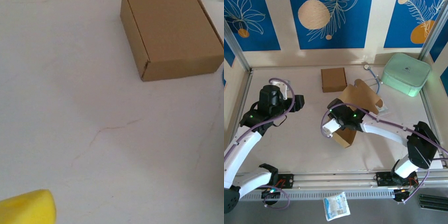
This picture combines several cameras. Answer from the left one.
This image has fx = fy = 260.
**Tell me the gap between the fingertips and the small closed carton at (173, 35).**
Roughly 15.2 inches.

